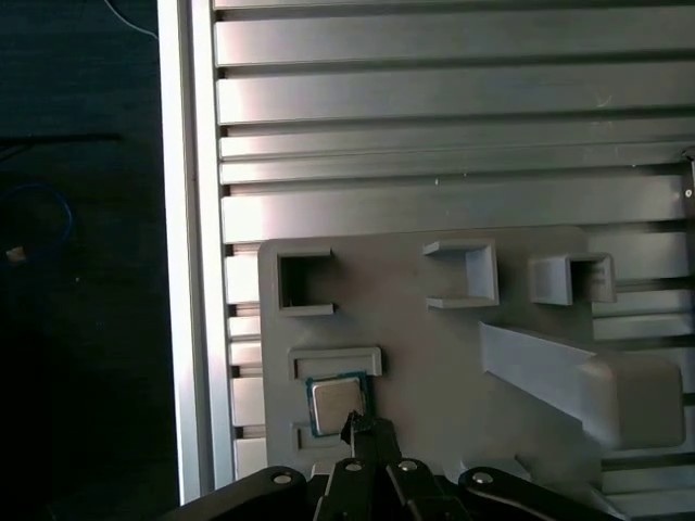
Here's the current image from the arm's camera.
[INFO] range to the point at (320, 262) (mm): 279
[INFO] the point at (443, 70) distance from lens (mm): 293
[INFO] the point at (178, 25) camera distance (mm): 288
[INFO] depth at the point at (189, 296) (mm): 282
